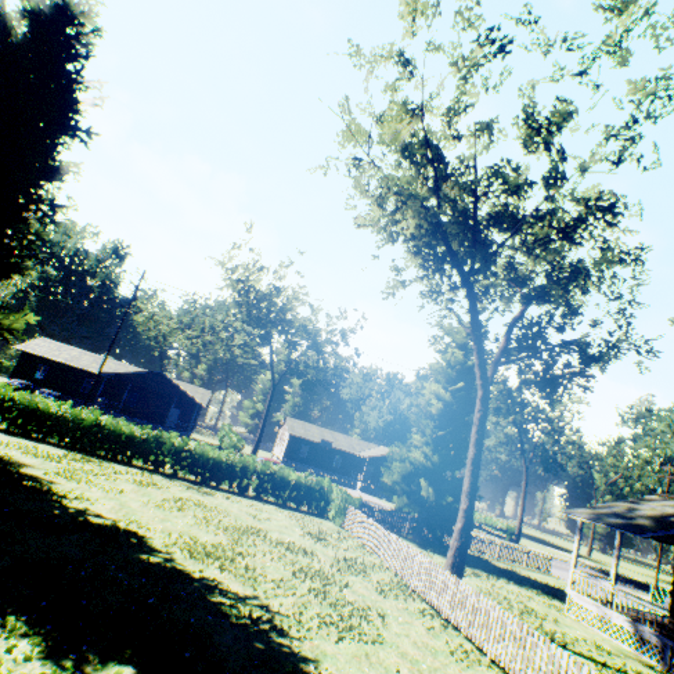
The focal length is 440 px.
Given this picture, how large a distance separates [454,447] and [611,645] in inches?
572

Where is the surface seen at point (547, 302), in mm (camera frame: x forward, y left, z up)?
(21882, -10662, 1694)

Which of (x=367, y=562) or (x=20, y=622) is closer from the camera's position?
(x=20, y=622)

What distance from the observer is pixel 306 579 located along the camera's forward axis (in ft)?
46.1

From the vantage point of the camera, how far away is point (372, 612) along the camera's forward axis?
1275 centimetres

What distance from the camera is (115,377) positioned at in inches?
1936

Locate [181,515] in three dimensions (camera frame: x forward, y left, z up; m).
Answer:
(17.43, 5.98, -6.99)

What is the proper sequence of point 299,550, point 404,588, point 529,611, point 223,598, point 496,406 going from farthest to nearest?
point 496,406, point 529,611, point 299,550, point 404,588, point 223,598

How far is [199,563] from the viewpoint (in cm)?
1258

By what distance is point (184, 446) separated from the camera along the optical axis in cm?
2659

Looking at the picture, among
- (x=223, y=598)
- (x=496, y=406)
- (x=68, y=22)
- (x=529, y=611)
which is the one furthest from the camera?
(x=496, y=406)

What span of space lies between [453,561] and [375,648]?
7512mm

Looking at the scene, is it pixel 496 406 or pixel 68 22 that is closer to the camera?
pixel 68 22

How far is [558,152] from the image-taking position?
51.7 ft

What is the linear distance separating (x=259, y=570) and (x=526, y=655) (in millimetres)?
7612

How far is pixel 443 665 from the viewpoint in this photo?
10477 millimetres

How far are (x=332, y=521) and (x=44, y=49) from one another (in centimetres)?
2717

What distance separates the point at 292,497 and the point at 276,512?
3593 mm

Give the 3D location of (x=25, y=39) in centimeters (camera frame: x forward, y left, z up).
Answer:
(1902, 1274, 1219)

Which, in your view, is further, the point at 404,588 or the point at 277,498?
the point at 277,498

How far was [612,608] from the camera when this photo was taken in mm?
19547

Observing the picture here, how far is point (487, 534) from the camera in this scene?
167 feet

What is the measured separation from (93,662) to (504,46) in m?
19.5
